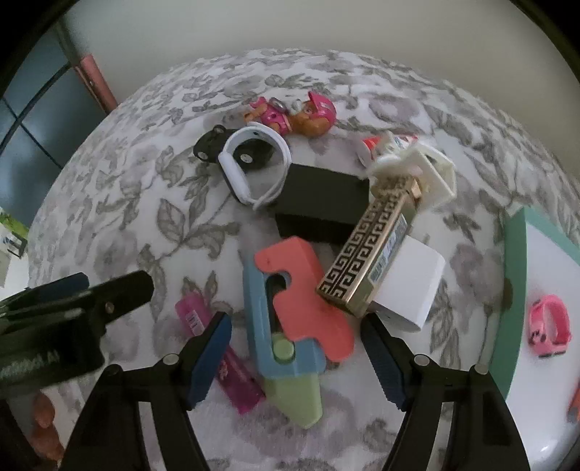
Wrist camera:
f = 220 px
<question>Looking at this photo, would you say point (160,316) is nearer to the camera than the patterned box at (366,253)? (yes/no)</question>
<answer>No</answer>
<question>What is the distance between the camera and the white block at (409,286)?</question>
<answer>Around 9.8cm</answer>
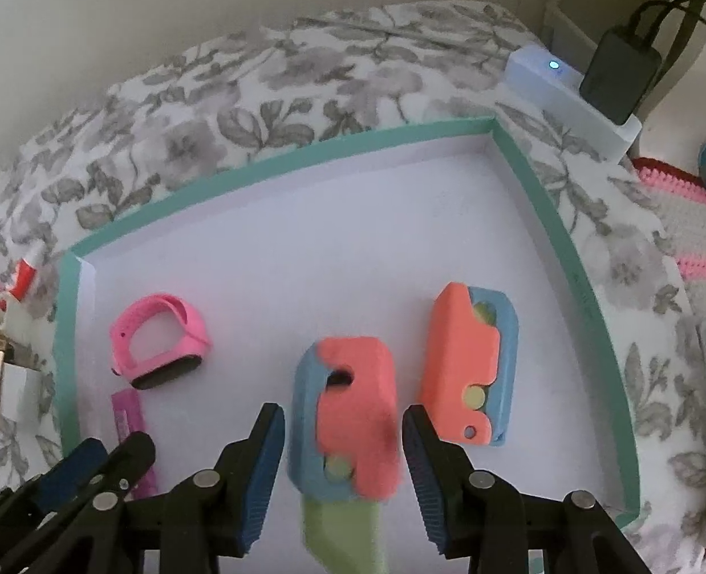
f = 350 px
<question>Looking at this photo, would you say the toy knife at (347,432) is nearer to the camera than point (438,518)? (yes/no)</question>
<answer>No</answer>
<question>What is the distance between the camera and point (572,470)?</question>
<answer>Around 13.4cm</answer>
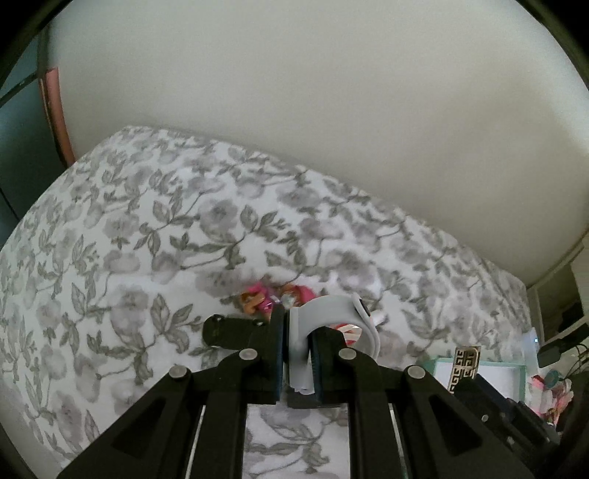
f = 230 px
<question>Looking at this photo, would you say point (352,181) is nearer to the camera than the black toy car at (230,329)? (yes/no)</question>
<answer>No</answer>
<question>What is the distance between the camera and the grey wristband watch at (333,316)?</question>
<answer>Around 9.8cm</answer>
